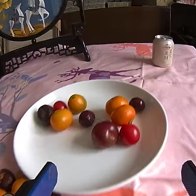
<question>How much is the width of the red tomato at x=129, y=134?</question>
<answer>3.0cm</answer>
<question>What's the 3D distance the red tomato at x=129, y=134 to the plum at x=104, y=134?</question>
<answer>3.5cm</answer>
